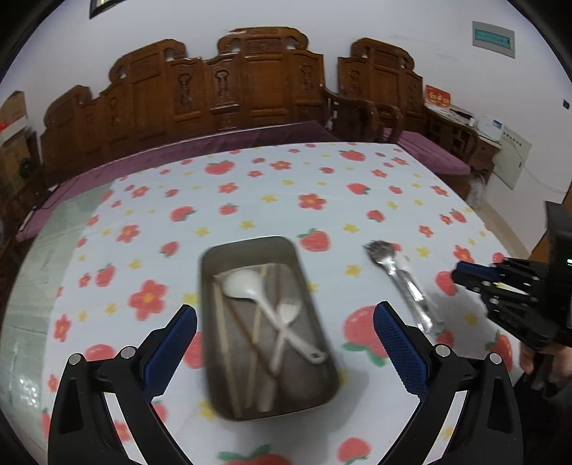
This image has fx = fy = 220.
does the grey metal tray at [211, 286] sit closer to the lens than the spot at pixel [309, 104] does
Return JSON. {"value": true}
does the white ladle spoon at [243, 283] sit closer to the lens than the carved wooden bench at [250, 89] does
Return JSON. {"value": true}
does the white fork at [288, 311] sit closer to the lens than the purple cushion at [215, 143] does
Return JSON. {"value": true}
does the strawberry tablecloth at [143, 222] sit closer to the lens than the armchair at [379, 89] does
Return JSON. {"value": true}
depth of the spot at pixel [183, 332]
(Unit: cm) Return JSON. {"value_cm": 9}
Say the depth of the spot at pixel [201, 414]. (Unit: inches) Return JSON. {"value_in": 7}
